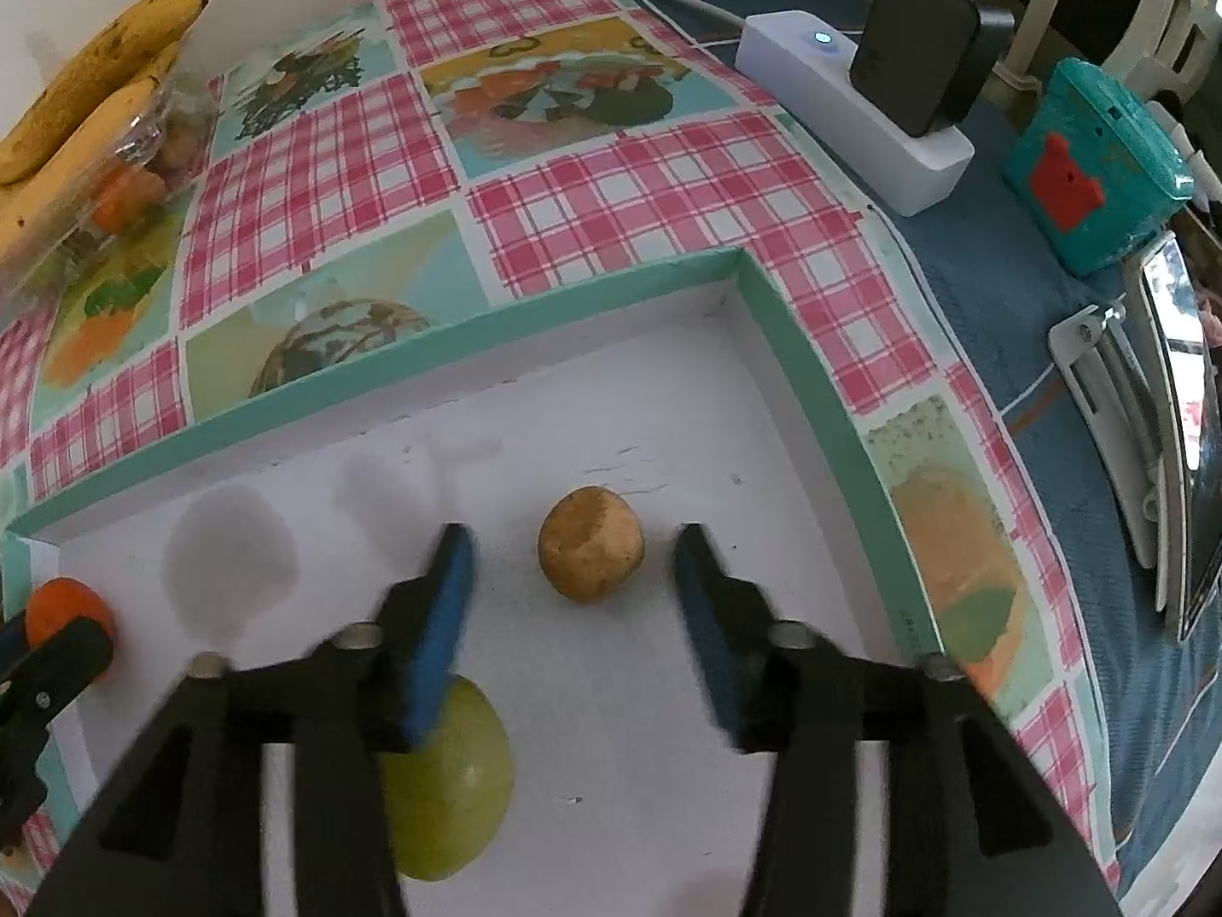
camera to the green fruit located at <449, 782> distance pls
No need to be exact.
0.08m

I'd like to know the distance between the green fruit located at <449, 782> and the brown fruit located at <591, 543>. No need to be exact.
0.06m

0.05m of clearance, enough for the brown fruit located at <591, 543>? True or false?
True

